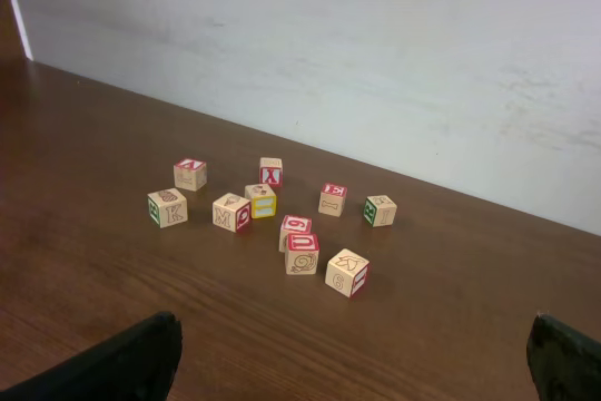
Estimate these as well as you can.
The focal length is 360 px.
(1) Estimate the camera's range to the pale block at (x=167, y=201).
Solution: ~39.0 cm
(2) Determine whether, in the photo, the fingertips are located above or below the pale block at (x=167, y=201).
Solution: below
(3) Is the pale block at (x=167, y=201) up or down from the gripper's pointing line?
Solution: down
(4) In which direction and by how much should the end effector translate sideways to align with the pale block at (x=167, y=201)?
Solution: 20.3 cm to the left
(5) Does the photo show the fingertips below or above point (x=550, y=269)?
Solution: below
